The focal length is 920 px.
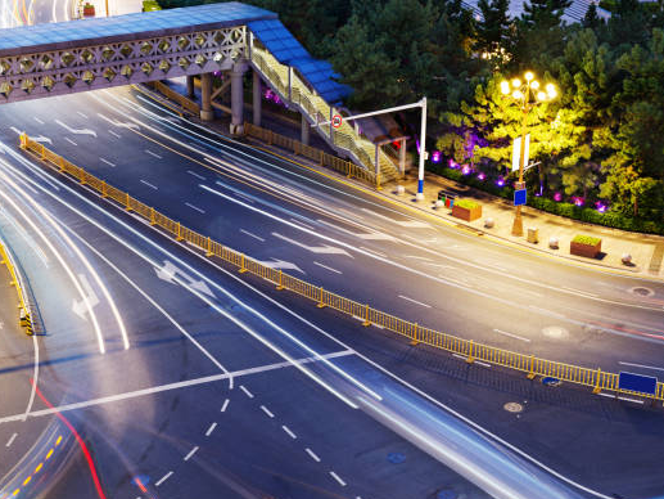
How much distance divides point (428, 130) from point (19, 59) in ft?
102

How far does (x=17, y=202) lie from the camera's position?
216ft

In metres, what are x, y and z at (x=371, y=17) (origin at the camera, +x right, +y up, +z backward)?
(3.32, 19.34, -76.60)

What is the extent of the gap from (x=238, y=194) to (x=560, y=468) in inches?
1442

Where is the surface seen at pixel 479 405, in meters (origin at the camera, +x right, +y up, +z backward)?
(6.62, -6.99, -41.07)

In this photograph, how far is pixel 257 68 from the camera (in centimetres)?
7714

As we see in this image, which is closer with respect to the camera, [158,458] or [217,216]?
[158,458]

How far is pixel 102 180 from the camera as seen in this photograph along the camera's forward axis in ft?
226

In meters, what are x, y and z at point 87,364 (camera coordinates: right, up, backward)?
(-11.95, -5.63, -44.98)

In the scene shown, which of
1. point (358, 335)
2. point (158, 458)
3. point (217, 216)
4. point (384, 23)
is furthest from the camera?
point (384, 23)

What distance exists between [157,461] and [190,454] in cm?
136

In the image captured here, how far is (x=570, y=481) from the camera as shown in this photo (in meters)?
35.9

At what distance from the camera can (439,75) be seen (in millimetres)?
73810

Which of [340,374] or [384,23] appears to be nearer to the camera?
[340,374]

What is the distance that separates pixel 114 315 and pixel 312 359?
1193 centimetres

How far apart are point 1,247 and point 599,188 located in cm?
4053

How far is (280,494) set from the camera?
35140 millimetres

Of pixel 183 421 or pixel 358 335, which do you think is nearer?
pixel 183 421

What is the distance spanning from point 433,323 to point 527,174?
22.6 meters

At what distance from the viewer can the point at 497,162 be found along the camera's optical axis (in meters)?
68.0

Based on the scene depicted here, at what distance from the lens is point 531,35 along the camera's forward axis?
6747 centimetres

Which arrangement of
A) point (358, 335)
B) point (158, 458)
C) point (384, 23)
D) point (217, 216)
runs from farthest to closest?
1. point (384, 23)
2. point (217, 216)
3. point (358, 335)
4. point (158, 458)

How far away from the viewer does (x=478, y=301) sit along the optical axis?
51171 mm
